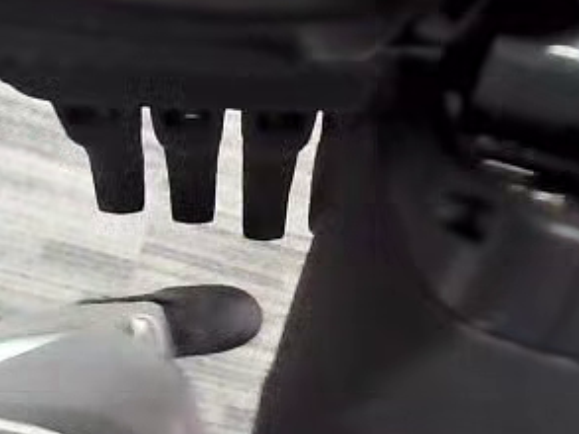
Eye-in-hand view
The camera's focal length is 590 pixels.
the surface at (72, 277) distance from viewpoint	0.552 m
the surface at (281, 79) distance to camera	0.065 m
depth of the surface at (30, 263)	0.543 m
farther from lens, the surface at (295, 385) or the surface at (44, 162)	The surface at (44, 162)
